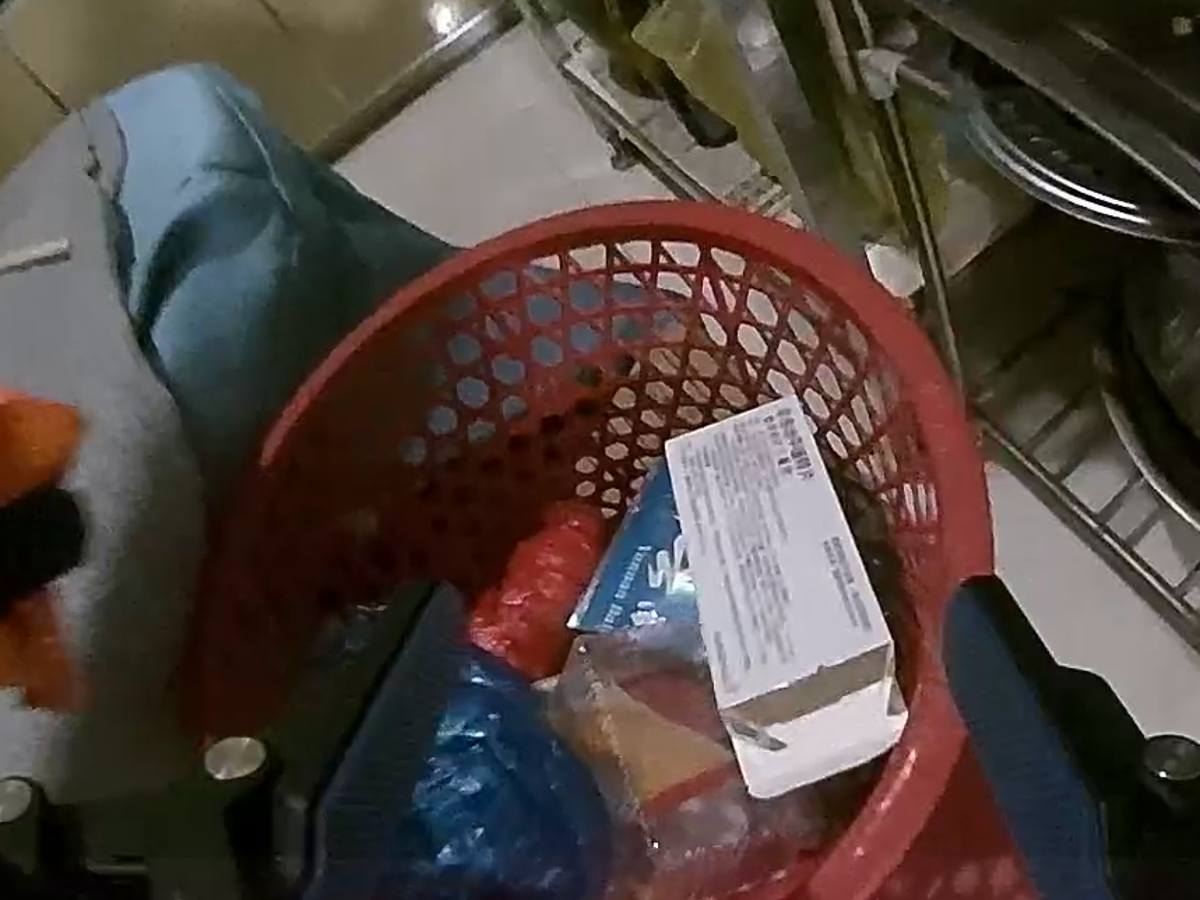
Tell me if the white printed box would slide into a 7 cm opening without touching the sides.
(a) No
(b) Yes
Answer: (b) Yes
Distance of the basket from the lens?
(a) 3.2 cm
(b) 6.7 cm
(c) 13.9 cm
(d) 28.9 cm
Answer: (d) 28.9 cm
